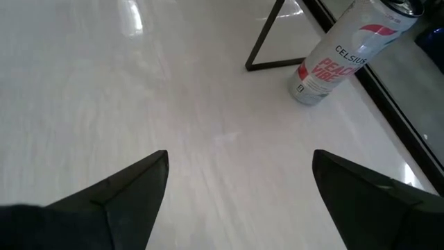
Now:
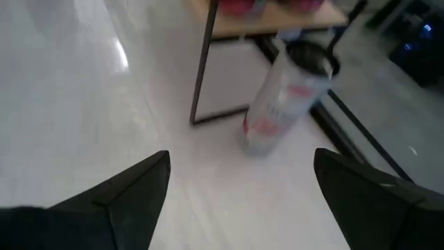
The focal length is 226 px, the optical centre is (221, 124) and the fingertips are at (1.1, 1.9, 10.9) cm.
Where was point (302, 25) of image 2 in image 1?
out of view
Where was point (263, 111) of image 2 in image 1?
[329, 54]
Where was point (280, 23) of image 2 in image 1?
out of view
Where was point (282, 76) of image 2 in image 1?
[361, 14]
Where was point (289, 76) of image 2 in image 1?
[371, 14]
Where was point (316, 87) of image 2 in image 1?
[400, 24]
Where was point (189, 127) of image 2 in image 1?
[241, 72]
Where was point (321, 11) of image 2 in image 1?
out of view
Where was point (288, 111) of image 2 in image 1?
[360, 52]
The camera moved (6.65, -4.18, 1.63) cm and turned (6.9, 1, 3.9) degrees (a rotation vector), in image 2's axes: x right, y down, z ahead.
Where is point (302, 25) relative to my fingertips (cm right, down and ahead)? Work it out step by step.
Match in image 1: out of view, so can't triangulate
Estimated depth ≈ 24.8 cm
Right of the camera ≈ 9.0 cm
Down from the camera ≈ -11.0 cm
Offset = (right, down, depth) − fingertips = (9.0, -11.0, 24.8) − (1.1, 1.9, 10.9) = (7.9, -12.9, 13.9) cm
Would the fingertips close on that exact spot? no
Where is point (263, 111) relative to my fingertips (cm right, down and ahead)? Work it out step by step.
Match in image 1: (329, 54)
Lens distortion: small
Corrected for the turn = (329, 54) rotated by (-6.9, -1, -3.9) degrees = (317, 77)
Shift in x = 317 − 263 = 54 px
Pixels from centre = 317 − 221 = 96 px
Depth = (focal length × move right − pixels from centre × move ahead) / shift = (226 × 6.65 − 96 × 1.63) / 54 = (1502.9 − 156.48) / 54 = 1346.42 / 54 = 24.9 cm
Right of the camera = (x − centre x) × depth / focal length = (263 − 221) × 24.9 / 226 = 4.6 cm
Down from the camera = (y − centre y) × depth / focal length = (111 − 124) × 24.9 / 226 = -1.4 cm
Offset = (right, down, depth) − fingertips = (4.6, -1.4, 24.9) − (1.1, 1.9, 10.9) = (3.5, -3.3, 14.0) cm
Would the fingertips close on that exact spot? no
